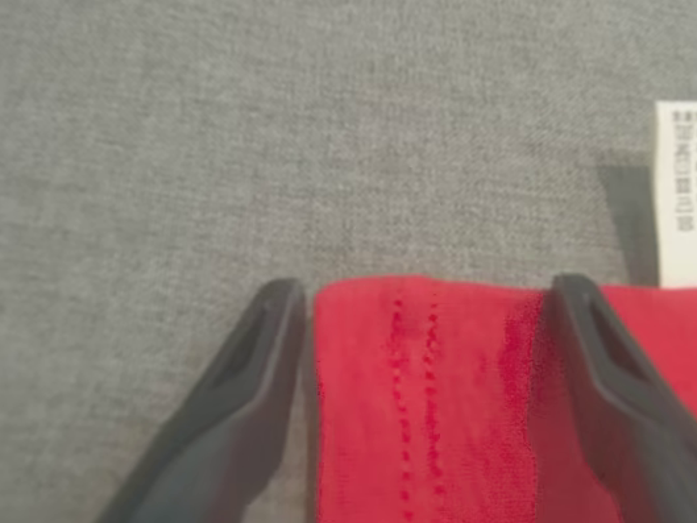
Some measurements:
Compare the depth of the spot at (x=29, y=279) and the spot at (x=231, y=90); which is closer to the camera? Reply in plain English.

That would be the spot at (x=29, y=279).

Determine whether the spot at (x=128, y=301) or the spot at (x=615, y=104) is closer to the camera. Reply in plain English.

The spot at (x=128, y=301) is closer to the camera.

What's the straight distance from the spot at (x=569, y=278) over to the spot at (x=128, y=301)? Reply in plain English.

Just about 6.6 cm.

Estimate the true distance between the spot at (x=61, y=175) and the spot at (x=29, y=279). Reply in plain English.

Roughly 1.8 cm.

